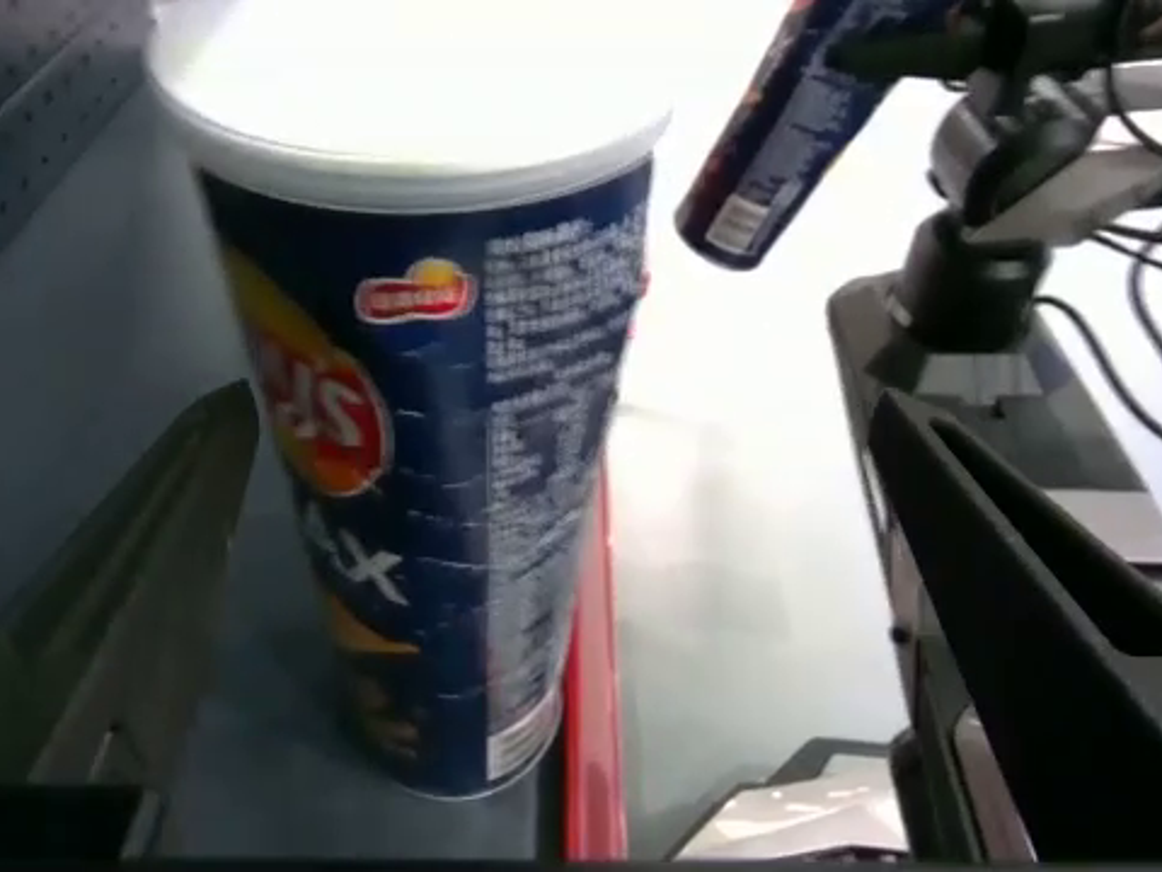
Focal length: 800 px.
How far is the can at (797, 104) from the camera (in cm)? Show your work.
True size ≈ 5.8 cm
Endpoints: (755, 73), (846, 141)
Size in pixels = √((846 − 755)² + (141 − 73)²) = 114 px
Depth = focal length × true size / size in pixels = 800 × 5.8 / 114 = 40.7 cm
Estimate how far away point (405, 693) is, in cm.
19.1
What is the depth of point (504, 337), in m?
0.119
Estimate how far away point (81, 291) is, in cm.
39.3
